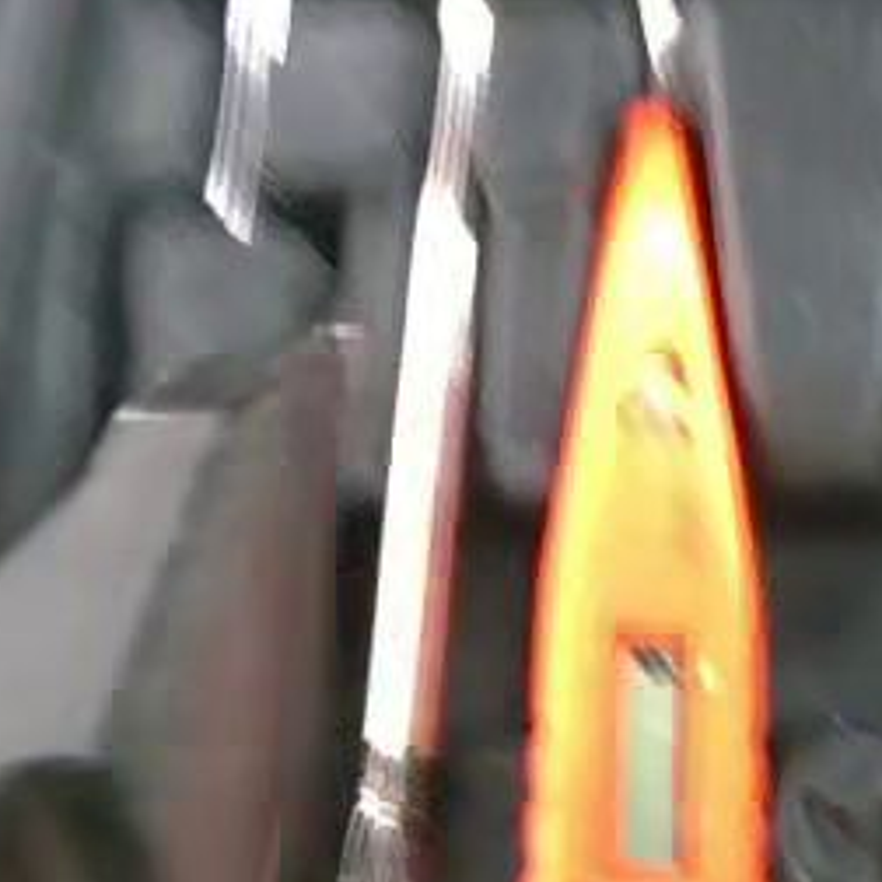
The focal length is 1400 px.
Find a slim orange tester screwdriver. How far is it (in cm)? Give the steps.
Position in the image: (645, 687)
Edge pixels: (541, 587), (758, 597)
Size in the image = sqrt((758 - 541)^2 + (597 - 587)^2) = 217 px
Physical size ≈ 1.7 cm
Depth = focal length * physical size / size in the image = 1400 * 1.7 / 217 = 11.0 cm
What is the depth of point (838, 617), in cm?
12.6
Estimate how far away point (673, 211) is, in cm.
12.7
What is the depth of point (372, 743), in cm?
11.5
